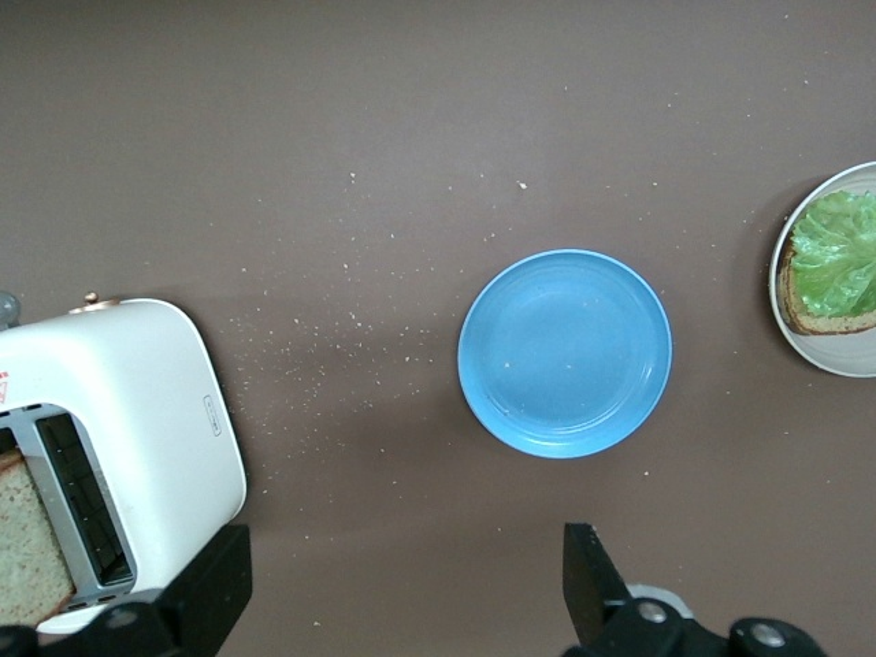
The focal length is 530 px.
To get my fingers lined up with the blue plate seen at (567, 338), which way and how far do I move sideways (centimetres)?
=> Right 12.8 cm
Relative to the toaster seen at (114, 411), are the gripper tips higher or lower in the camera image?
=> Lower
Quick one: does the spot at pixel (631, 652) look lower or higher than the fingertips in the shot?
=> Lower
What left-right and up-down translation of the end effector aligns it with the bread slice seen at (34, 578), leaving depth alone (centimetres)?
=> Left 26.0 cm and down 11.5 cm
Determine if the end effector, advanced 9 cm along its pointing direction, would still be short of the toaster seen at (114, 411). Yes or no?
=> Yes
